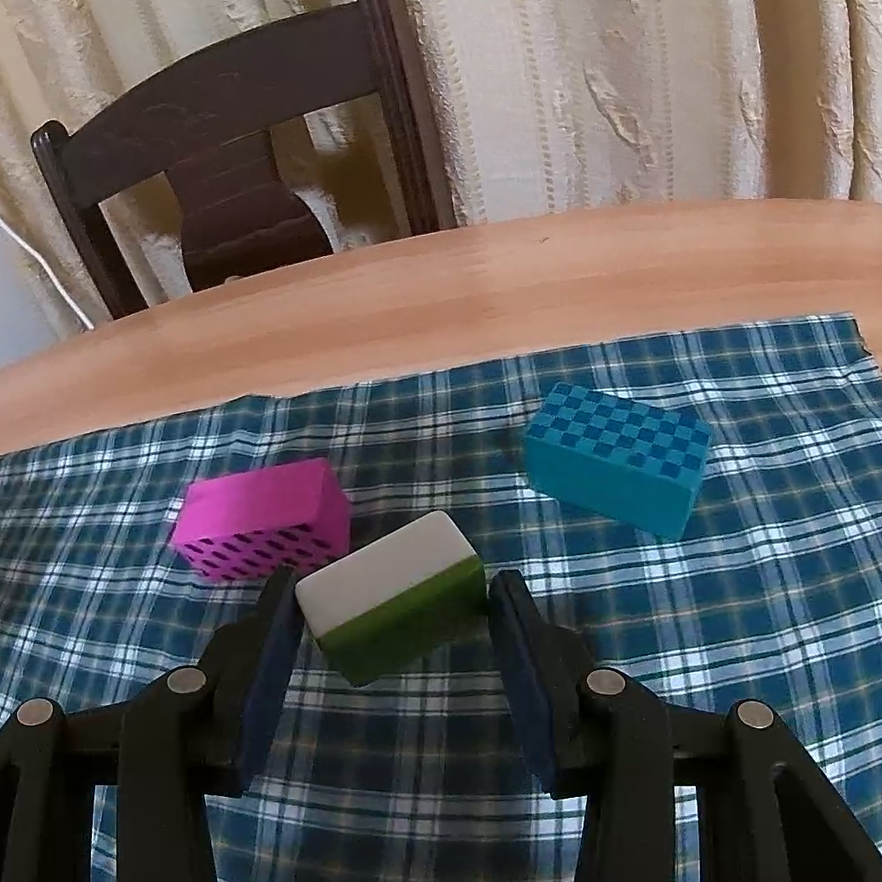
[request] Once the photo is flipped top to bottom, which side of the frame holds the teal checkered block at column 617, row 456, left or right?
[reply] right
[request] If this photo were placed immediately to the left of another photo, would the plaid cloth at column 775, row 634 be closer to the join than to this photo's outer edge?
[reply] yes
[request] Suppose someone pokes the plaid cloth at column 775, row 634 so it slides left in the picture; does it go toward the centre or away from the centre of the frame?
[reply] toward the centre
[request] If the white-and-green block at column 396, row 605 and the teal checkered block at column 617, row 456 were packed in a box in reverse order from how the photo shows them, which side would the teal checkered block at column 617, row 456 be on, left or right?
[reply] left
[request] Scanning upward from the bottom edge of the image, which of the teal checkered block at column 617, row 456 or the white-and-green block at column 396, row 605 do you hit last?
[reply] the teal checkered block
